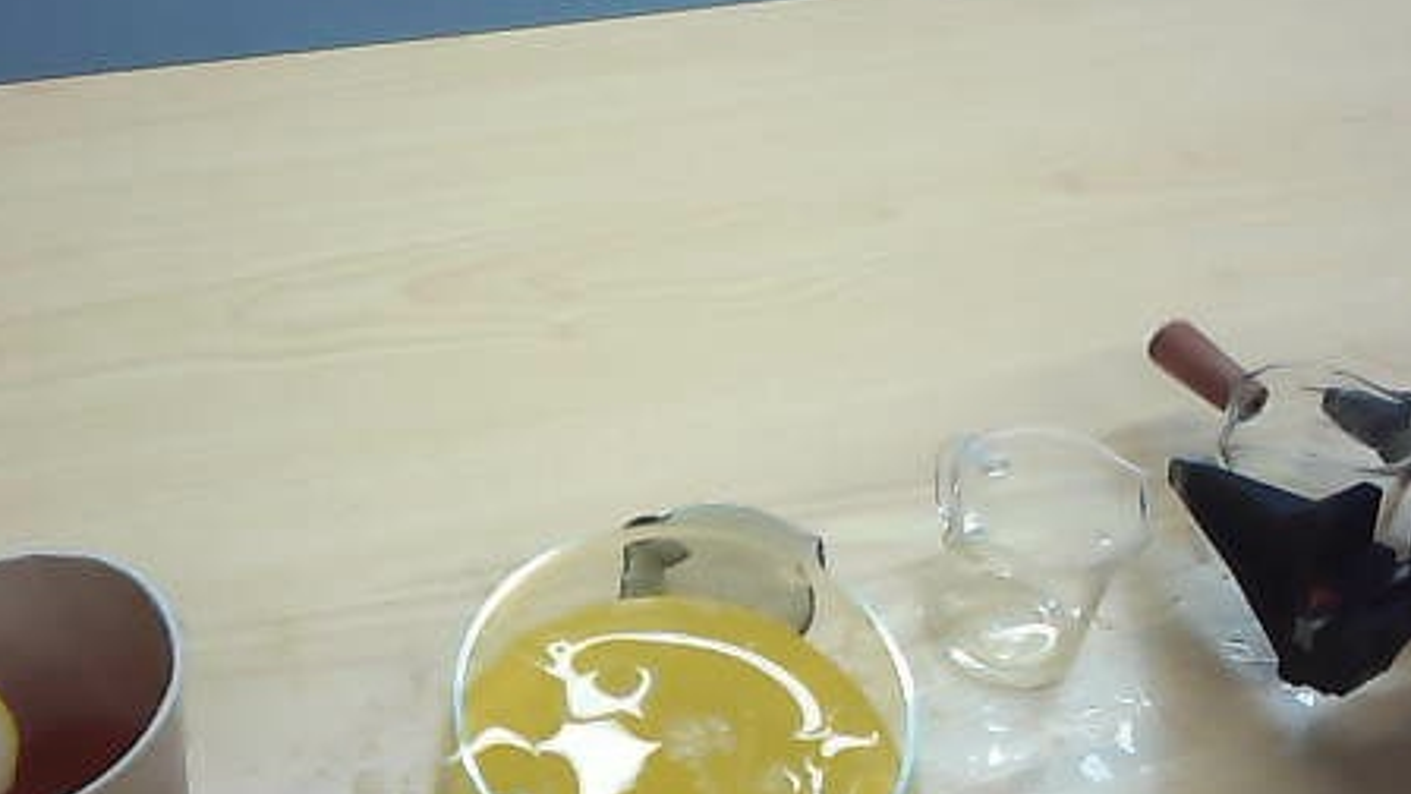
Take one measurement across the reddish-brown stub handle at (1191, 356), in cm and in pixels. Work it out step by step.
Actual size ≈ 3.6 cm
Edges: (1156, 331), (1232, 386)
Size in pixels = √((1232 − 1156)² + (386 − 331)²) = 94 px
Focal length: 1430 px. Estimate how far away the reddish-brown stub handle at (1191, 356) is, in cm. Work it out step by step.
Depth = focal length × actual size ÷ size in pixels = 1430 × 3.6 ÷ 94 = 54.8 cm
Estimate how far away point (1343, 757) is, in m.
0.442
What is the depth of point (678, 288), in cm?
58.5
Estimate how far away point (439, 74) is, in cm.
68.9
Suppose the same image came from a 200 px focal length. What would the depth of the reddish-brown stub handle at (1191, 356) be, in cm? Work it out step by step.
Depth = focal length × actual size ÷ size in pixels = 200 × 3.6 ÷ 94 = 7.7 cm
